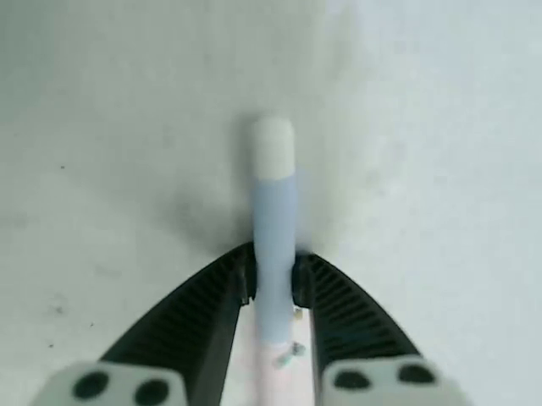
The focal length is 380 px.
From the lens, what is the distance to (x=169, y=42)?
107 millimetres

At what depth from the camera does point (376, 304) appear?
3.95 inches

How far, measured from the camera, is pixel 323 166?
0.12 meters

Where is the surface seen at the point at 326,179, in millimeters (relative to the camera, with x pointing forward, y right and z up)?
(124, 15, 8)

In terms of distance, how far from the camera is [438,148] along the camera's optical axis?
11.8 centimetres

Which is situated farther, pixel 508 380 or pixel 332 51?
pixel 508 380

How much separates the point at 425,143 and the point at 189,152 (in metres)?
0.07

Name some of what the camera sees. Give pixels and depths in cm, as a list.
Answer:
- pale blue pen (275, 212): 12.7 cm

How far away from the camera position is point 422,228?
130 millimetres

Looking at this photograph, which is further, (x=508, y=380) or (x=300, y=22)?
(x=508, y=380)

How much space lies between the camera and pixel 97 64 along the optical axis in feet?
0.36

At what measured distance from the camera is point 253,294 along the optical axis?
13.2 cm

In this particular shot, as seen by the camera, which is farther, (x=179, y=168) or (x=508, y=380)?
(x=508, y=380)

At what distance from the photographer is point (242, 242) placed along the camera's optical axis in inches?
5.29

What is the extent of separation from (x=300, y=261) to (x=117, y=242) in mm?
65

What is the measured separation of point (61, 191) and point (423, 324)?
0.14 m

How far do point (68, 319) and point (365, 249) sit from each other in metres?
0.12

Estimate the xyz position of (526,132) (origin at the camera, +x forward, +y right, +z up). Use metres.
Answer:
(0.115, 0.074, 0.021)
